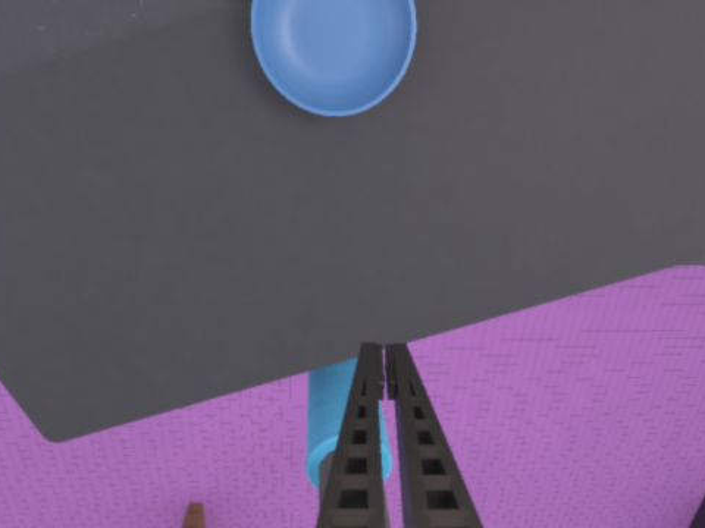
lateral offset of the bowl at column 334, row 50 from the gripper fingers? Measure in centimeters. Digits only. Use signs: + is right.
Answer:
-2.6
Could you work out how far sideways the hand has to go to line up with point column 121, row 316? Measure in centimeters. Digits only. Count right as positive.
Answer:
-21.6
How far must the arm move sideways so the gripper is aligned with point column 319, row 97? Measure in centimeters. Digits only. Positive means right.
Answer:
-3.6
